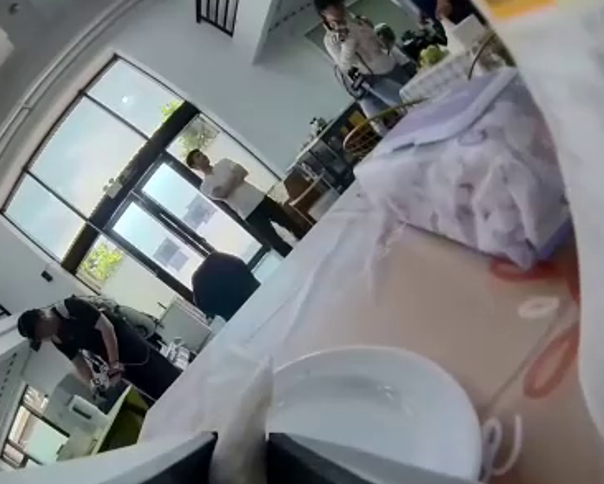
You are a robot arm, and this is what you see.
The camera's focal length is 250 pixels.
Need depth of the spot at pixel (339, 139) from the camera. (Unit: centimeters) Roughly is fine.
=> Close to 314 cm.
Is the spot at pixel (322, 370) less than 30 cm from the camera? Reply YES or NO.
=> YES.
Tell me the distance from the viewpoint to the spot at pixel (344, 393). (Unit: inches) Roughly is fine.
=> Approximately 5 in.
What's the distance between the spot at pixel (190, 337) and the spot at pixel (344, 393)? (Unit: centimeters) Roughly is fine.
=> Looks like 376 cm.
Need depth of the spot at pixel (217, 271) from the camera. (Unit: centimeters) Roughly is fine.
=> It's roughly 144 cm from the lens.
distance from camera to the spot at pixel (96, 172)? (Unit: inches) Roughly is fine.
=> The spot at pixel (96, 172) sits about 125 in away.
